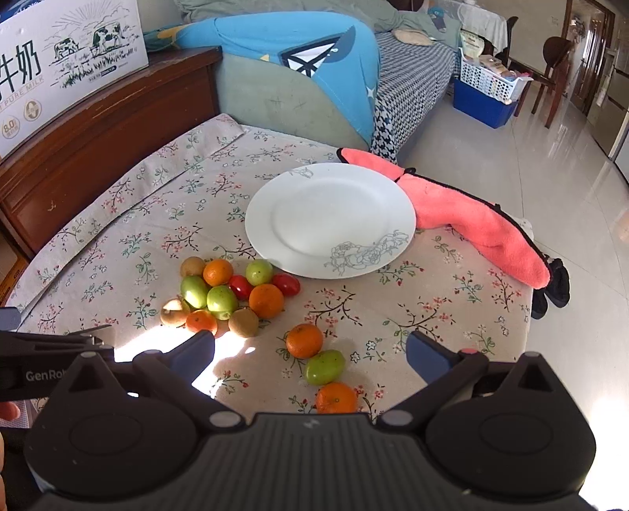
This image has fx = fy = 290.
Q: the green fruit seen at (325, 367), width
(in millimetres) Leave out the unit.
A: 36
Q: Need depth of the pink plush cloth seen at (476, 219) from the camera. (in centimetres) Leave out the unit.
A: 31.4
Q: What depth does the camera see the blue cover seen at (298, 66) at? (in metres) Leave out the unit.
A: 0.402
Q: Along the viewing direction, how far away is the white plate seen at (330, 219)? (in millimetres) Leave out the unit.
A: 356
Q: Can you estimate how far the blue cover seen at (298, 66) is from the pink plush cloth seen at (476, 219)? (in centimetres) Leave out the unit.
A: 36.1
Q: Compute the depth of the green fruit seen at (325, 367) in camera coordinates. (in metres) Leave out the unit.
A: 0.224
